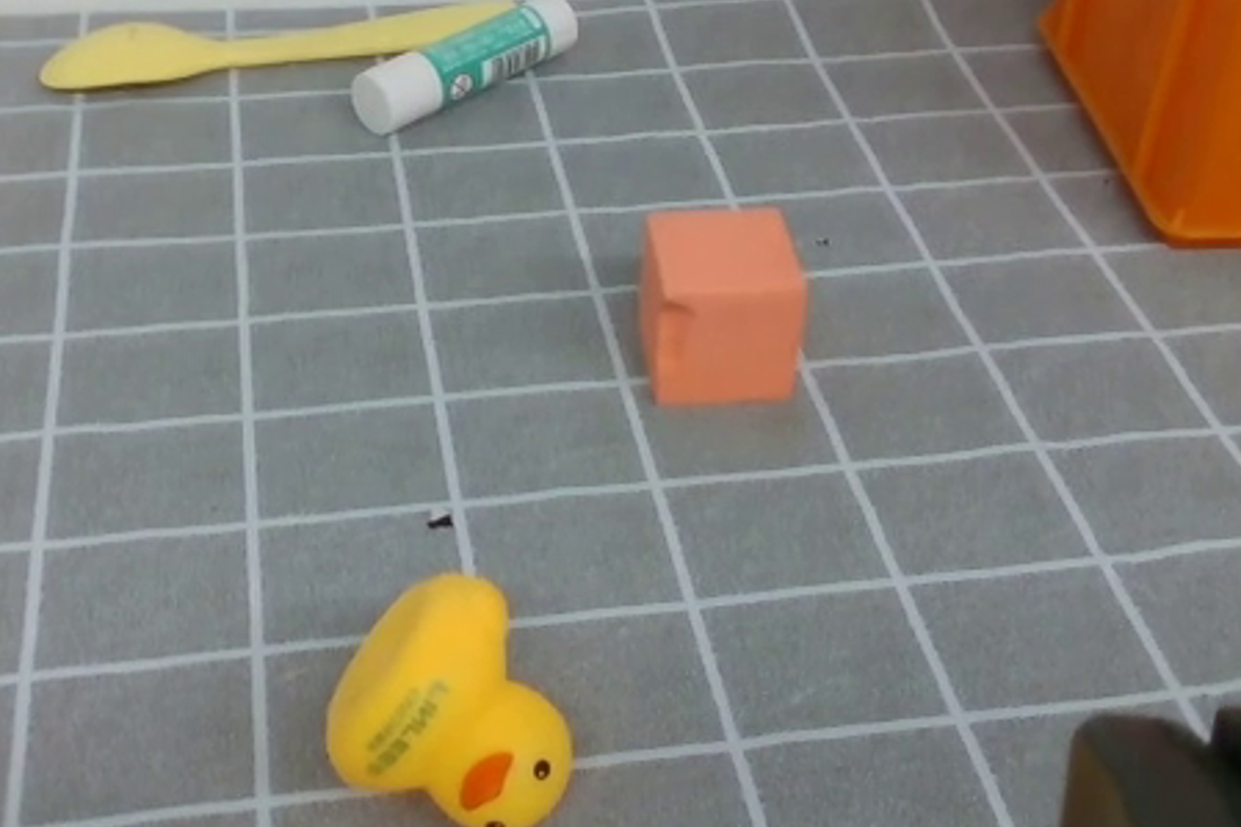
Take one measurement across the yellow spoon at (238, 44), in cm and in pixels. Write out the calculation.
Real size: about 14.5 cm
Edges: (47, 62), (479, 22)
Size in pixels = sqrt((479 - 47)^2 + (62 - 22)^2) = 434 px
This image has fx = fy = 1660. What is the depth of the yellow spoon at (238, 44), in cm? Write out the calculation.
Distance from the camera = focal length * real size / size in pixels = 1660 * 14.5 / 434 = 55.5 cm
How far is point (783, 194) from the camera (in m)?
0.513
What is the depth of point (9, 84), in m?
0.560
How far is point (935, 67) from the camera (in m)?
0.572
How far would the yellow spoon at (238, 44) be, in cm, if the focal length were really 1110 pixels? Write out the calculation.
Distance from the camera = focal length * real size / size in pixels = 1110 * 14.5 / 434 = 37.1 cm
